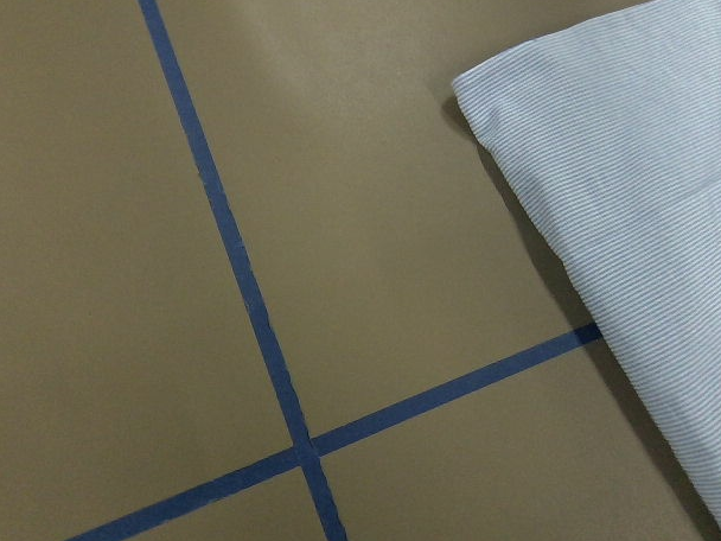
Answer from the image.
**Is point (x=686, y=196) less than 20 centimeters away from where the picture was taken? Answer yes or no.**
no

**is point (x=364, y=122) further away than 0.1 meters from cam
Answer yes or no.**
yes

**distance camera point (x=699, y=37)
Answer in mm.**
~398 millimeters

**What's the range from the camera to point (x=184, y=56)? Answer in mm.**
~330 millimeters

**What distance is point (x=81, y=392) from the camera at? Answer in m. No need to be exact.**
~0.27 meters

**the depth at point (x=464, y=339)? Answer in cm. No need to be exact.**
~31 centimeters

